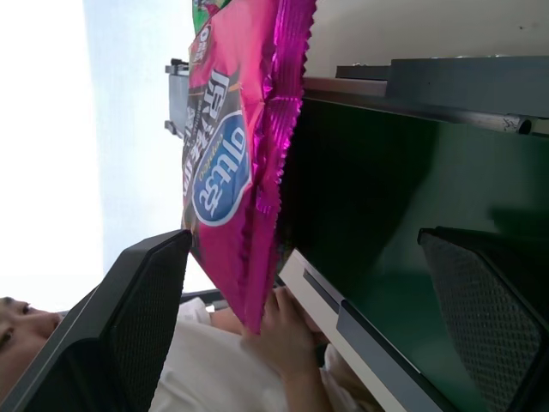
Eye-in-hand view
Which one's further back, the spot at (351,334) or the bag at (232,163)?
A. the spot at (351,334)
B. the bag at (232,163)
A
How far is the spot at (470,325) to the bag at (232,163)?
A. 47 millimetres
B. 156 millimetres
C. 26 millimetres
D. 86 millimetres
D
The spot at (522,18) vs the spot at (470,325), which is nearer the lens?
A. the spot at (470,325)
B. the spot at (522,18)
A
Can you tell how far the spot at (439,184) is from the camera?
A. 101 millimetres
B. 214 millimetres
A
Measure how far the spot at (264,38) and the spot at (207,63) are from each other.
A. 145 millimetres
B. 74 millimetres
B
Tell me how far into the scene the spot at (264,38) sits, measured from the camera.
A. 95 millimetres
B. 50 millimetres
A
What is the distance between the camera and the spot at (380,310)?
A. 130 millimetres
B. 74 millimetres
A
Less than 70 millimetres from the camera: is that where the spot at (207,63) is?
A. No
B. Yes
A
